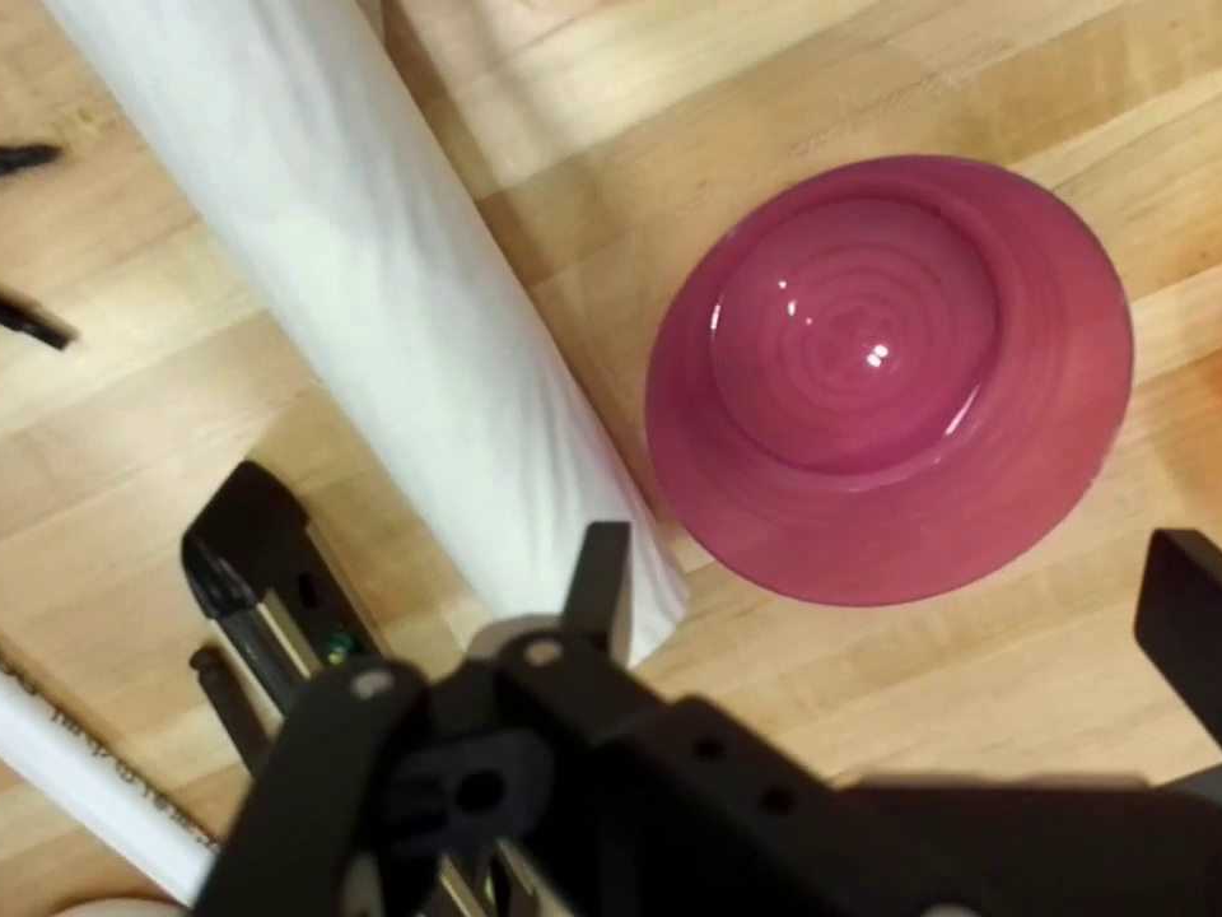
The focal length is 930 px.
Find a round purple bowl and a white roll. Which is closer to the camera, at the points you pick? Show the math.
Round purple bowl: at (884, 377), depth ≈ 26.7 cm
White roll: at (385, 301), depth ≈ 20.5 cm
Depths: 20.5 < 26.7
Answer: white roll
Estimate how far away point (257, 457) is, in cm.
27.5
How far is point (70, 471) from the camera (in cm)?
27.4
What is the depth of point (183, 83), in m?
0.18
